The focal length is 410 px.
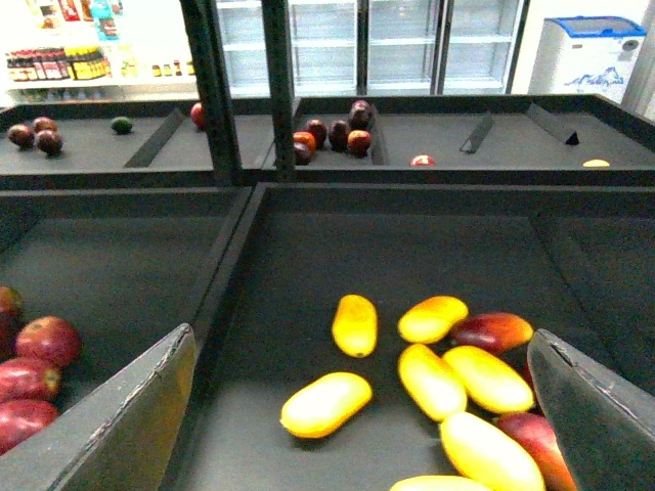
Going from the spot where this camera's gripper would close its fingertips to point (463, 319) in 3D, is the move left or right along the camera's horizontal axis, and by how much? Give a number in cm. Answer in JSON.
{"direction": "right", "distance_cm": 20.0}

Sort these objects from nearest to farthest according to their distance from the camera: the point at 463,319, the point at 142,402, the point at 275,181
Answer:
the point at 142,402, the point at 463,319, the point at 275,181

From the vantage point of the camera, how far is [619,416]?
2.85 inches

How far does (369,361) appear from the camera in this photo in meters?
0.600

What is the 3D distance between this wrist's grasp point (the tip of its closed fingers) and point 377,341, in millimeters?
552

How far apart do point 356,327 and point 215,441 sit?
0.244m

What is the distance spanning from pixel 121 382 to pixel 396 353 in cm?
57.0

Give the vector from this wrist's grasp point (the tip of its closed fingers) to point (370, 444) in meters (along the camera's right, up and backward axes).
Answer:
(0.044, -0.213, -0.391)

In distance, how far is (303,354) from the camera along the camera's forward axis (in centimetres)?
61.8

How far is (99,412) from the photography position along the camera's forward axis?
6.9 centimetres

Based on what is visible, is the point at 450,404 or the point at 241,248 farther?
the point at 241,248

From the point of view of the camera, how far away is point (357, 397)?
517mm

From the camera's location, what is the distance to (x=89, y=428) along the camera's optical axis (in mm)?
66

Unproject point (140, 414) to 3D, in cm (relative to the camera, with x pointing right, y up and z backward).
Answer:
(-3.5, -3.1, -7.5)

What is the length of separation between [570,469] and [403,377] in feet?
1.578

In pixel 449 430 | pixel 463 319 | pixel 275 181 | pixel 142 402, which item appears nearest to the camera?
pixel 142 402

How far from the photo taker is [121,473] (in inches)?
2.79

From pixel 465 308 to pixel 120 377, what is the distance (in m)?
0.617

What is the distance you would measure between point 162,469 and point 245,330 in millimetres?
593

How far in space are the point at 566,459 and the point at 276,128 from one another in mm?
842

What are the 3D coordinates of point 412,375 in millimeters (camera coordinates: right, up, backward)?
(111, -165, -533)

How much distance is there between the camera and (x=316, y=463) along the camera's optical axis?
47.4 cm

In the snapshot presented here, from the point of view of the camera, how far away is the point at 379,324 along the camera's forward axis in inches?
26.26

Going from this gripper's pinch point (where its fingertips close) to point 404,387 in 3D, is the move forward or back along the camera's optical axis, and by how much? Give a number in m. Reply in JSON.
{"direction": "forward", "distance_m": 0.458}

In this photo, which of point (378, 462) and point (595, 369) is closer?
point (595, 369)

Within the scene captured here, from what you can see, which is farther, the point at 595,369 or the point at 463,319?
the point at 463,319

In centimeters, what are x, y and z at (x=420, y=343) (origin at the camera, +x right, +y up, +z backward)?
(13.6, -13.7, -60.2)
